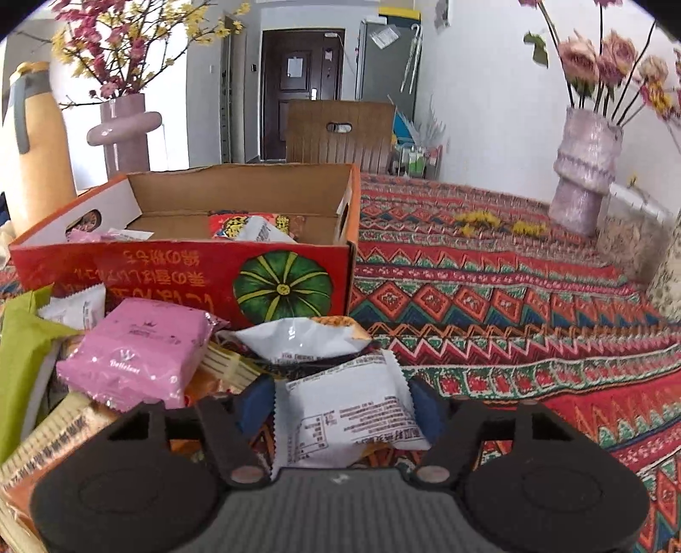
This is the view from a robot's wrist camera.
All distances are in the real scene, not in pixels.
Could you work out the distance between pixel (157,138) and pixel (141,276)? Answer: 293.0 cm
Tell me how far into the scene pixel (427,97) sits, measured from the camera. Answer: 202.5 cm
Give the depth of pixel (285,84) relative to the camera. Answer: 368.6 cm
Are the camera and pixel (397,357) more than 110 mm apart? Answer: Yes
